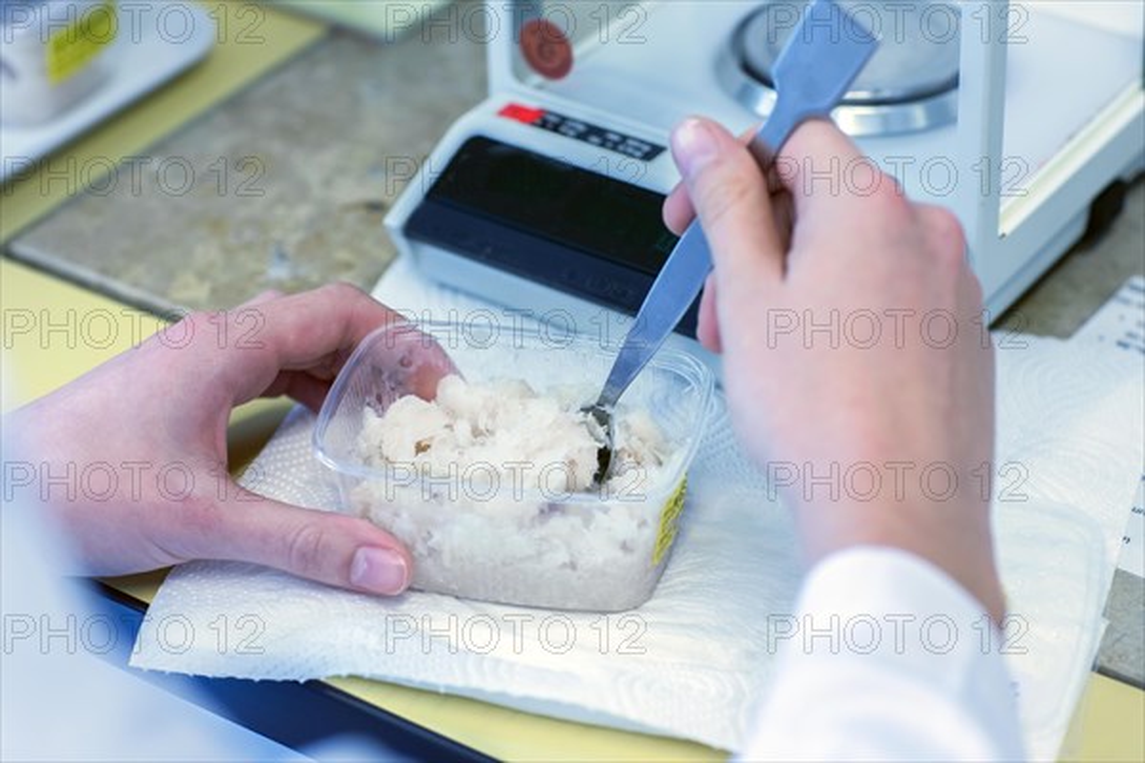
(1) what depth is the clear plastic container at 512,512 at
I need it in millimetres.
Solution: 665 mm.
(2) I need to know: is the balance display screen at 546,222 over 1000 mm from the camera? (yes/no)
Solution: No.
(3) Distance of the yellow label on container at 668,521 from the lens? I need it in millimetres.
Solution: 686 mm.
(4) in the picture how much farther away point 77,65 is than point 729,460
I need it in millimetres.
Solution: 196 mm.
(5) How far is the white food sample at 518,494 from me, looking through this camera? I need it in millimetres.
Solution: 663 mm.
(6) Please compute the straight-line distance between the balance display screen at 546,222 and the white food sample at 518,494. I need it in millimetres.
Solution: 172 mm.
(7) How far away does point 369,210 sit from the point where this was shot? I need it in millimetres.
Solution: 909 mm.
